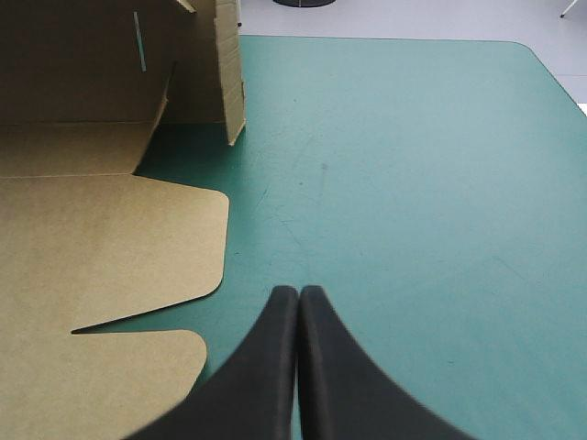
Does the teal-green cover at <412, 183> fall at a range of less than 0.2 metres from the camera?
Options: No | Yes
No
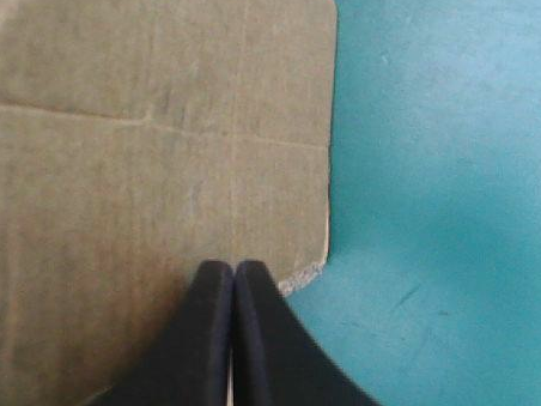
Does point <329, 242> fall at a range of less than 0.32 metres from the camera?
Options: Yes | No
Yes
